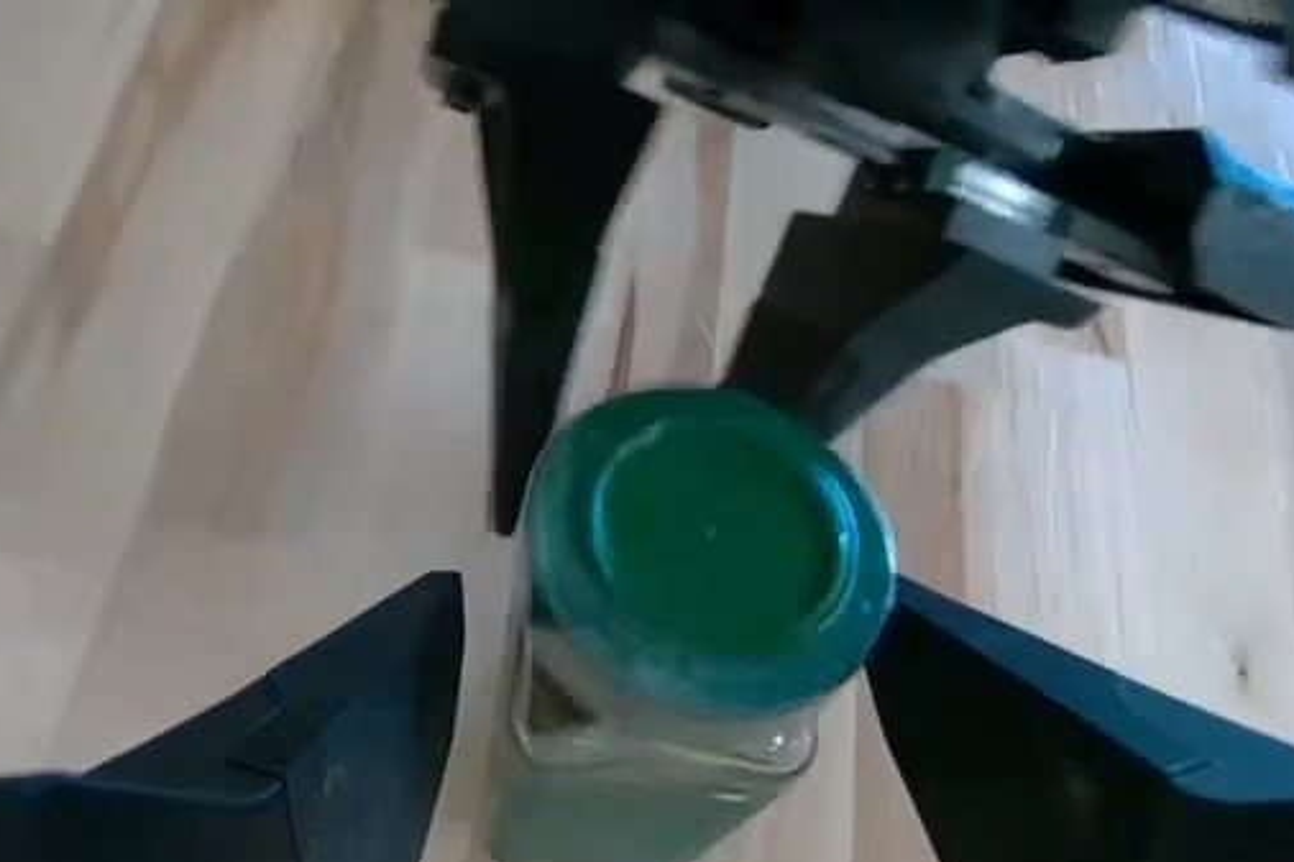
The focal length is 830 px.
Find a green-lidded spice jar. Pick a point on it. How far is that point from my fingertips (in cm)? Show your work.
Where the fingertips would meet: pixel (668, 606), depth ~ 10.9 cm
Green-lidded spice jar: pixel (707, 553), depth ~ 9.4 cm
Forward = object depth - fingertip depth = 9.4 - 10.9 = -1.5 cm
Right of the fingertips ~ 0.3 cm
Down from the fingertips ~ -0.9 cm
Distance = sqrt(forward**2 + right**2 + down**2) = sqrt((-1.5)**2 + 0.3**2 + (-0.9)**2) = 1.8 cm
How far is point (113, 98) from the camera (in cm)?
23.1
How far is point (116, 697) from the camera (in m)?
0.179
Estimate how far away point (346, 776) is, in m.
0.068
